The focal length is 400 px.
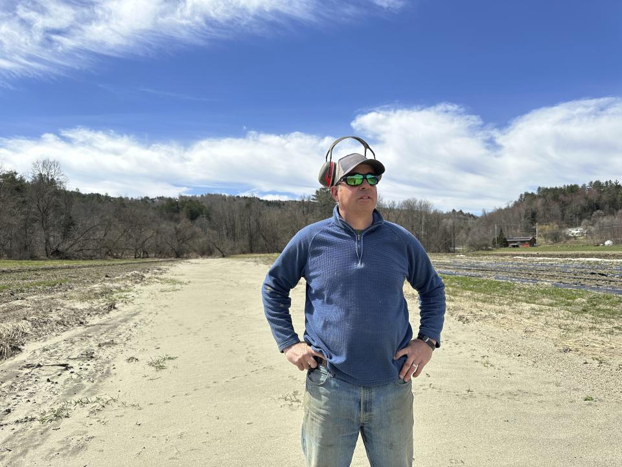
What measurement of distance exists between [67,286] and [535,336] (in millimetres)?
15936

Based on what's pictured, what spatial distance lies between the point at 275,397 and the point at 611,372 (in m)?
4.99

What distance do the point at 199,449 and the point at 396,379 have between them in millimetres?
2677

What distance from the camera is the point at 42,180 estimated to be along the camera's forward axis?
54406 millimetres

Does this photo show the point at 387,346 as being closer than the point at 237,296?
Yes

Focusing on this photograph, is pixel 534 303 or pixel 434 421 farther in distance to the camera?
pixel 534 303

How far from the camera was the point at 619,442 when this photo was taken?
394cm

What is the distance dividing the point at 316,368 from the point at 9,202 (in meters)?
57.8

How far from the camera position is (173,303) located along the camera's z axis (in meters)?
13.1

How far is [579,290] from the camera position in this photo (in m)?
16.6

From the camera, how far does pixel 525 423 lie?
439 centimetres

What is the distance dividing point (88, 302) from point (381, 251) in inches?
479

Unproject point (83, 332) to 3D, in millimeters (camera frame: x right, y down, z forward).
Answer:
(-4822, 2092, 8438)

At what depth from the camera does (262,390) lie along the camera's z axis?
5422mm

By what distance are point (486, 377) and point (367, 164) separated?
16.5ft

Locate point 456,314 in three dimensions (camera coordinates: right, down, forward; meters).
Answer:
(4.02, 2.23, 11.00)

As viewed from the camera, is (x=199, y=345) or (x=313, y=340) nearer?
(x=313, y=340)

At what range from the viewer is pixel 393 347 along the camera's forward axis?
6.97 feet

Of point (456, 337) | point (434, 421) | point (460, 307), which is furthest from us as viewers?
point (460, 307)

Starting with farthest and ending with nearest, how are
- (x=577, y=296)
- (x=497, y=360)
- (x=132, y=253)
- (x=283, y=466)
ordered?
(x=132, y=253), (x=577, y=296), (x=497, y=360), (x=283, y=466)

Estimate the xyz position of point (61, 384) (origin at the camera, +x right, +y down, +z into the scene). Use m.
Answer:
(-3.44, 2.08, 5.50)

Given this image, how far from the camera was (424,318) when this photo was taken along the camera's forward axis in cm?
244

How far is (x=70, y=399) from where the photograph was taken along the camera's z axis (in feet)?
16.4
